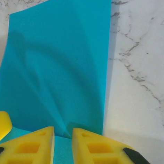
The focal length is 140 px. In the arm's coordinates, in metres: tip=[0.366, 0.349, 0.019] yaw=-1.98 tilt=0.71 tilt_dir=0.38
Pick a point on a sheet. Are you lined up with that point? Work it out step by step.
Sheet: at (60, 59)
Where the gripper would land, going straight down: (68, 132)
Offset right in the image ≈ -0.004 m
Offset up in the image ≈ 0.053 m
Image right, in the arm's axes = (cos(yaw), sin(yaw)) = (cos(-1.98), sin(-1.98)) = (-0.398, -0.917)
Image up, in the arm's axes = (-sin(yaw), cos(yaw)) = (0.917, -0.398)
Move = offset right × image right + offset up × image up = -0.004 × (-0.398, -0.917) + 0.053 × (0.917, -0.398) = (0.050, -0.017) m
Target = tip + move = (0.366, 0.349) + (0.050, -0.017) = (0.416, 0.332) m
Distance to move = √(0.050² + (-0.017)²) = 0.053 m
Lined up (within 0.02 m)? 0.053 ≥ 0.02, so no
